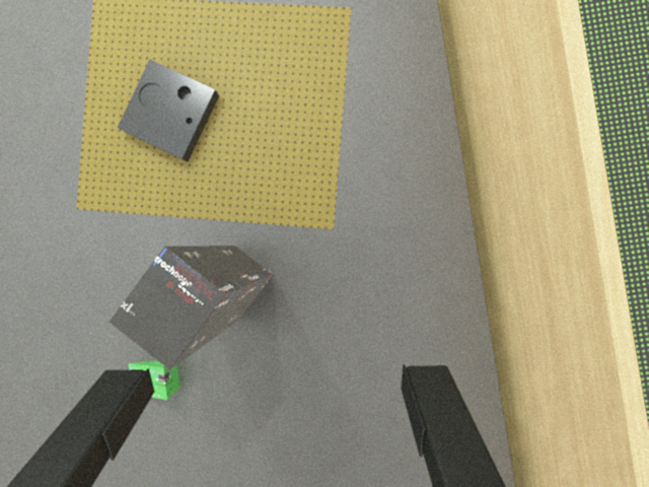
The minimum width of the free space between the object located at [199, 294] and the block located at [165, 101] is 16.4 cm.
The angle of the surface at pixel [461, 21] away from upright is 0 deg.
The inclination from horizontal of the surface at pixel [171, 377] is 90 deg.
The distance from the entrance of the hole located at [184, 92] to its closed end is 1.3 cm.
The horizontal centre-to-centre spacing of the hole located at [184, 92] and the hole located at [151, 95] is 5.6 cm.
